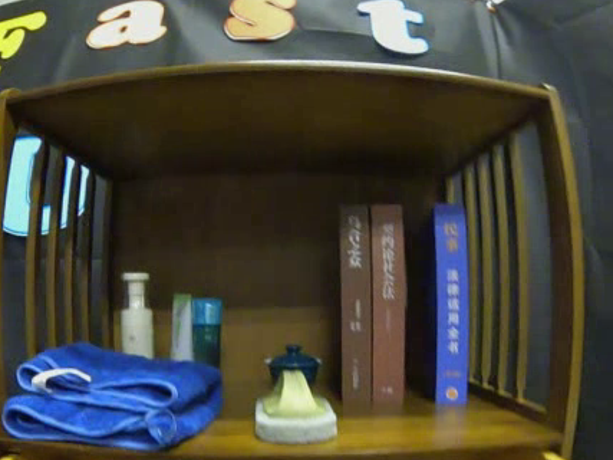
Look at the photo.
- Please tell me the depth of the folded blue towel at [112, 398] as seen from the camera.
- 35.7 centimetres
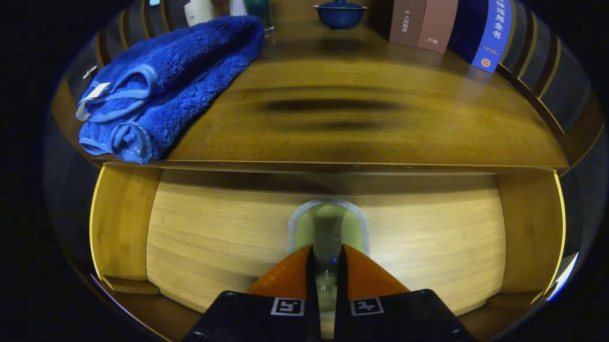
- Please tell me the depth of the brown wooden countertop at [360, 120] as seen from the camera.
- 9.9 centimetres
